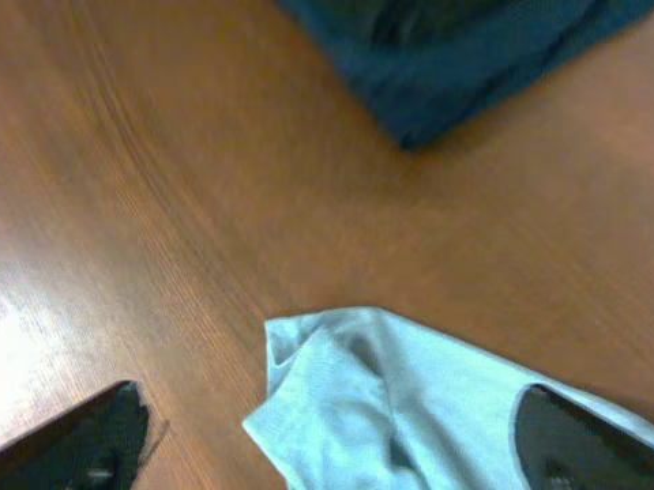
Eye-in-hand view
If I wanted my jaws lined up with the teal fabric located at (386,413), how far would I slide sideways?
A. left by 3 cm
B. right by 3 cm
B
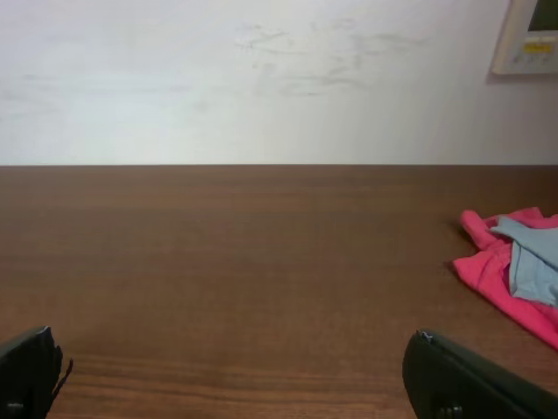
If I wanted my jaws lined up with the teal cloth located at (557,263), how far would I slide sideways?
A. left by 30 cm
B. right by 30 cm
B
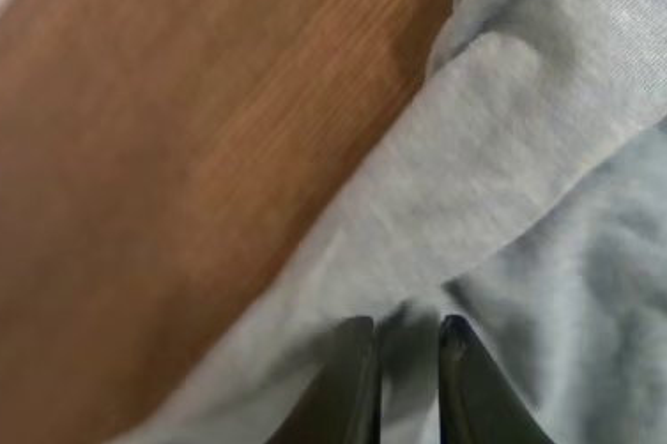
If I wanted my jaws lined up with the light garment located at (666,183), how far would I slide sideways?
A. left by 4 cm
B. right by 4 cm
B
